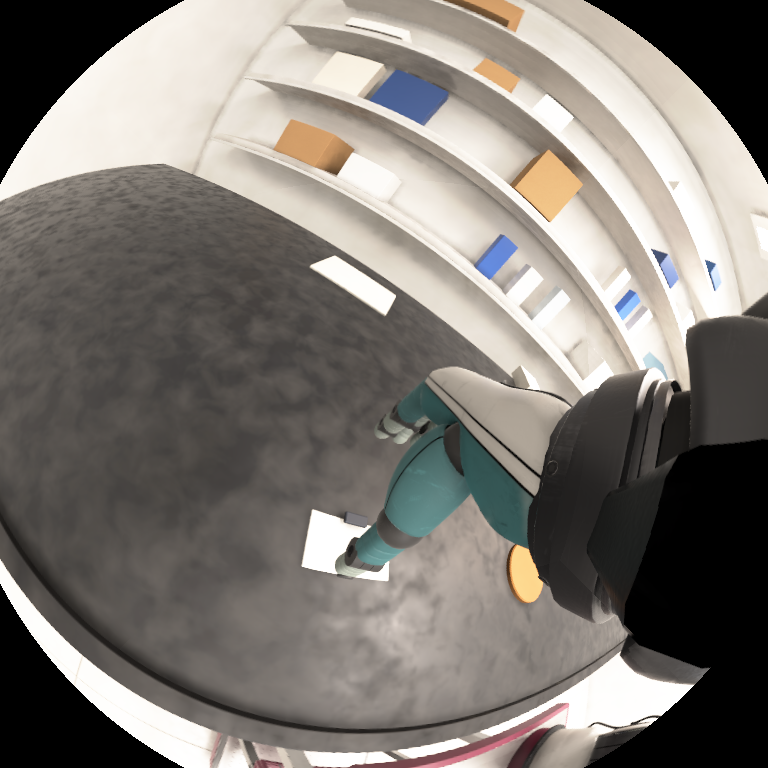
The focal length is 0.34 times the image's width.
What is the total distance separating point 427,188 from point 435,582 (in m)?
1.501

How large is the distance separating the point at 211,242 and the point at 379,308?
459mm

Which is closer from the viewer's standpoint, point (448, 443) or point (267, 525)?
point (448, 443)

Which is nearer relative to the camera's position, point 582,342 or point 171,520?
point 171,520

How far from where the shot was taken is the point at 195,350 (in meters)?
0.281

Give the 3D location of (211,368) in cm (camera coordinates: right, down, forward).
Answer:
(-22.0, -2.0, 28.3)

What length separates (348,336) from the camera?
0.506m

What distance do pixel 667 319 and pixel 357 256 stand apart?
2.029m

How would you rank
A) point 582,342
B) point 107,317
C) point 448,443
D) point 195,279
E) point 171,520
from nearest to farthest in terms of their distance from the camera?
1. point 448,443
2. point 171,520
3. point 107,317
4. point 195,279
5. point 582,342

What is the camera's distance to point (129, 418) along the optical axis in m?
0.178

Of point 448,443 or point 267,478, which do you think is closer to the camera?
point 448,443

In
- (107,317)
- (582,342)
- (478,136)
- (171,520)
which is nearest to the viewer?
(171,520)

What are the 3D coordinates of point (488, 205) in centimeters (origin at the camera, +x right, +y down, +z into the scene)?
(53.9, -92.1, 105.1)

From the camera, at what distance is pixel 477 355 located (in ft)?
2.978

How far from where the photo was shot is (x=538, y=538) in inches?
1.68

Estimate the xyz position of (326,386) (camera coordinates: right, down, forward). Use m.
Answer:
(-0.086, 0.004, 0.385)

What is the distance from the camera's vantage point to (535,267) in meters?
1.177

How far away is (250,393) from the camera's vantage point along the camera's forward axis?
29.8cm

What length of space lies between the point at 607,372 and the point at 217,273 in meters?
1.759

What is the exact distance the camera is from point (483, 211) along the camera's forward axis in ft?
3.533

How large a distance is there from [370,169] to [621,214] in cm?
116.8

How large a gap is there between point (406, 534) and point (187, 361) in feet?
1.059

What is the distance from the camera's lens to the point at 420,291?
4.630 feet
